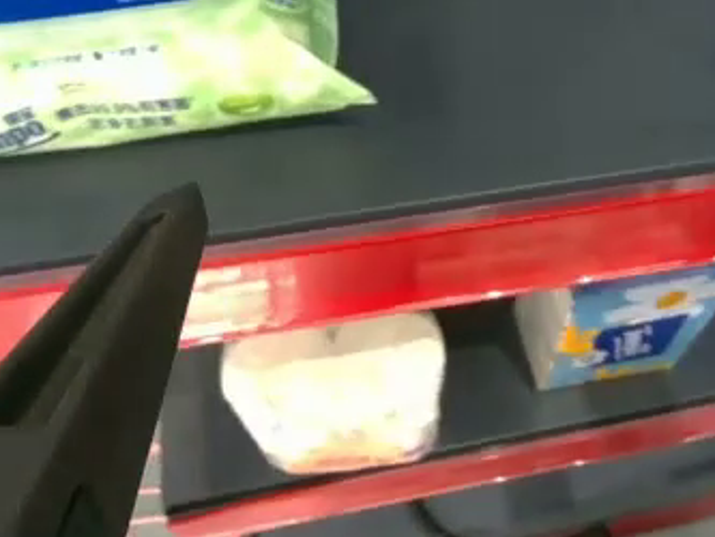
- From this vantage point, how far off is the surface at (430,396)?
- I'd estimate 52.1 cm.
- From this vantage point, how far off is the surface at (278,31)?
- I'd estimate 25.7 cm.
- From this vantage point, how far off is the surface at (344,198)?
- I'd estimate 28.0 cm.
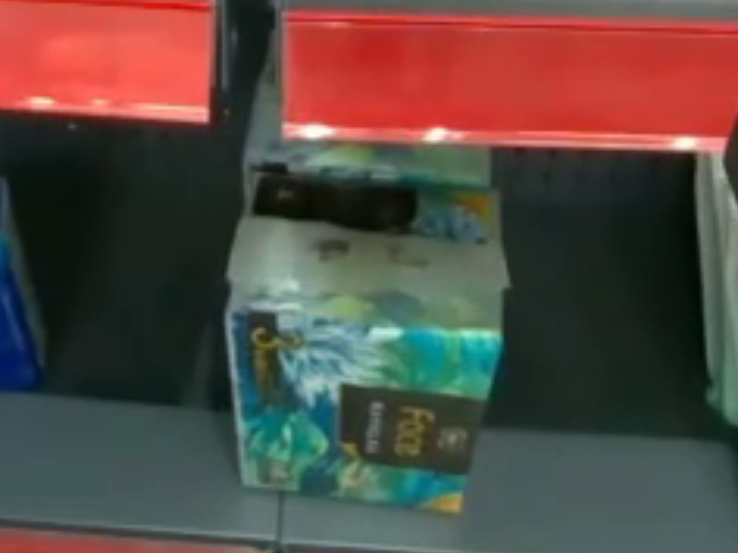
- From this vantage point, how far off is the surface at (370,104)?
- I'd estimate 31.6 cm.
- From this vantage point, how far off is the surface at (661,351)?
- I'd estimate 73.2 cm.
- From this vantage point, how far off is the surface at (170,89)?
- I'd estimate 31.3 cm.
